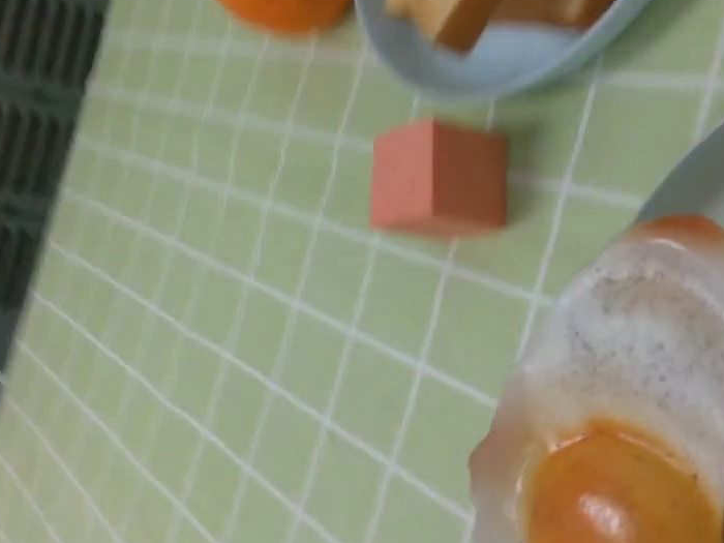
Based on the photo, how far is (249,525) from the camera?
44.7cm

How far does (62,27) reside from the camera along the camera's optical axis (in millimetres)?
1033

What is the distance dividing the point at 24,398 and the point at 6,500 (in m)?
0.07

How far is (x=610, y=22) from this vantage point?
291 mm

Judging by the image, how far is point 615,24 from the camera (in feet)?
0.96

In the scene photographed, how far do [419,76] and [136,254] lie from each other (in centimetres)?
29.6

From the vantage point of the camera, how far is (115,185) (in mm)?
673

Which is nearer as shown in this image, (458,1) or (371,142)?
(458,1)

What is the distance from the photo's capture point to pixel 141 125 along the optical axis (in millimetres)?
651

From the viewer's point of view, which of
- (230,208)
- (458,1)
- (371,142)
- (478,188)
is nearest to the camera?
(458,1)

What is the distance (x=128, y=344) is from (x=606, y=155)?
1.257ft

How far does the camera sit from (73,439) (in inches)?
25.45

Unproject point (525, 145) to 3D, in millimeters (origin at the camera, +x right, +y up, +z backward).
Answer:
(60, 46, -338)

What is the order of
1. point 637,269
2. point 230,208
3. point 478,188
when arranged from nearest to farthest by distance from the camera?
point 637,269, point 478,188, point 230,208

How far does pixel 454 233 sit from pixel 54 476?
16.65 inches

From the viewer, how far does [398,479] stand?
1.193 feet

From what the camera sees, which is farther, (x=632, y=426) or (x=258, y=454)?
(x=258, y=454)

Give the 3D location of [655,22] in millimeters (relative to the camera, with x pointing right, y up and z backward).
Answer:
(95, 81, -298)

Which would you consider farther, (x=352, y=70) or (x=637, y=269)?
(x=352, y=70)

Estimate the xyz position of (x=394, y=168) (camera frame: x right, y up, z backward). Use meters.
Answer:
(0.012, 0.038, -0.345)

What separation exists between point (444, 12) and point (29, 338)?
0.56m

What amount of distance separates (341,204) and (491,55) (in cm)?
10.9

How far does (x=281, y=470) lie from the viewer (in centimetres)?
43.4
